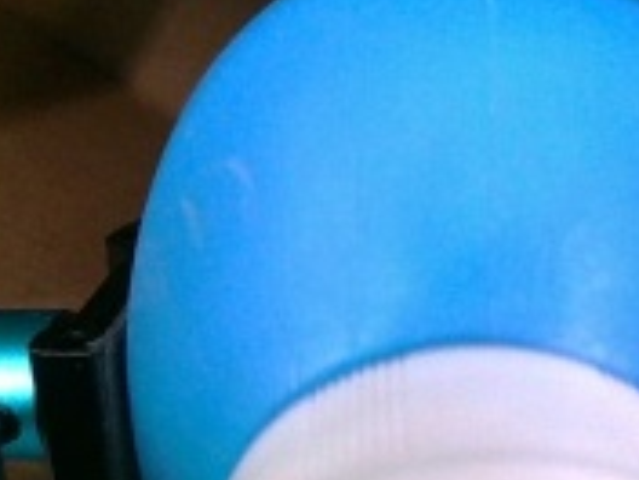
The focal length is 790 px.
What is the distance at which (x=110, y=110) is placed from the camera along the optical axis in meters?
0.202

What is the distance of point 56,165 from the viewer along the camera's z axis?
0.165 metres

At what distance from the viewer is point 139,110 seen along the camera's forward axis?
213 millimetres

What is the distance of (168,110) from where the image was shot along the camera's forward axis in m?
0.221

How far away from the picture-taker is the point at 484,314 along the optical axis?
0.059 m

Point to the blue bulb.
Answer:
(452, 209)

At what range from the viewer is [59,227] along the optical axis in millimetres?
149
